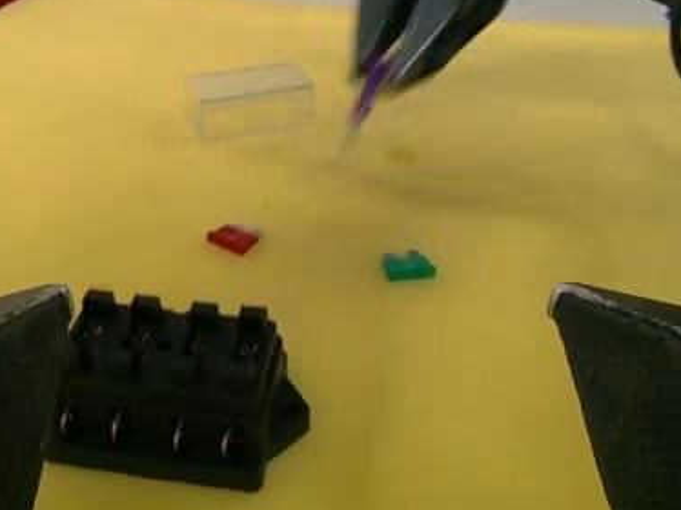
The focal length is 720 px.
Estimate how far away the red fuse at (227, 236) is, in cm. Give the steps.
Real size ≈ 2.0 cm
Endpoints: (208, 232), (256, 244)
Apparent size = √((256 − 208)² + (244 − 232)²) = 49 px
Depth = focal length × real size / apparent size = 720 × 2.0 / 49 = 29.4 cm
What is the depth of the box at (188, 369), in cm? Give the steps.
Real size ≈ 4.9 cm
Endpoints: (172, 479), (198, 302)
Apparent size = √((198 − 172)² + (479 − 302)²) = 179 px
Depth = focal length × real size / apparent size = 720 × 4.9 / 179 = 19.7 cm
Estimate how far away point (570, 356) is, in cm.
9.6
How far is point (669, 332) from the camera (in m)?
0.075
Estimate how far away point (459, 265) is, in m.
0.275
